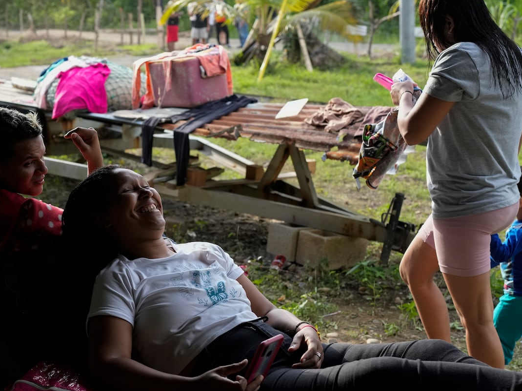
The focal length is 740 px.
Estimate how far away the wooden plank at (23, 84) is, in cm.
803.1
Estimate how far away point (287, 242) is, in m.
5.461
